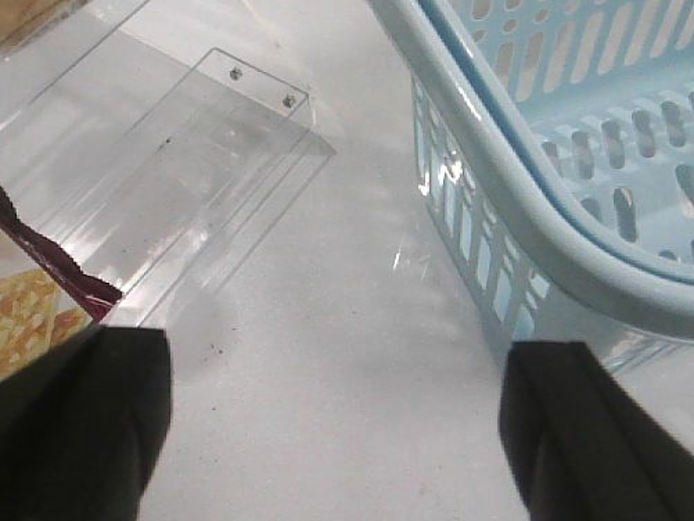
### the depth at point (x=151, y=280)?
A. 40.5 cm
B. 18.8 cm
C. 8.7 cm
A

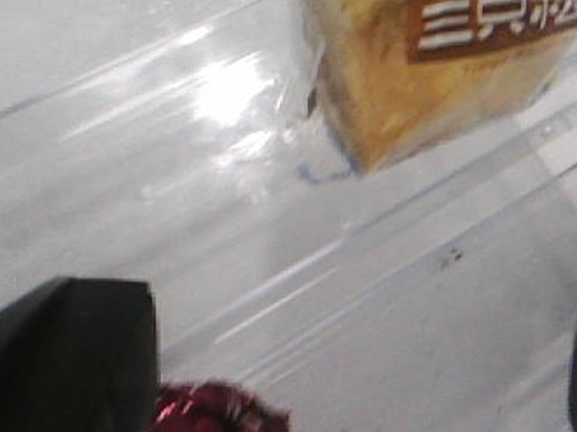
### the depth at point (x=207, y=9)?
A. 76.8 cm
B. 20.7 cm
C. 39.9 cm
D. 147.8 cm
C

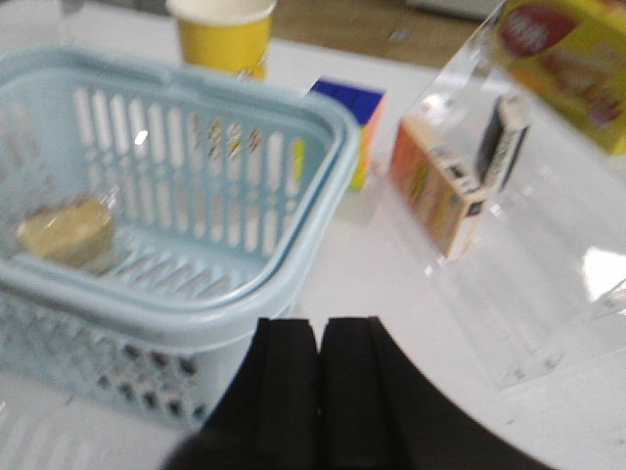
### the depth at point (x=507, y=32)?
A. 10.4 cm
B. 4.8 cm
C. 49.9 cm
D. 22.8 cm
C

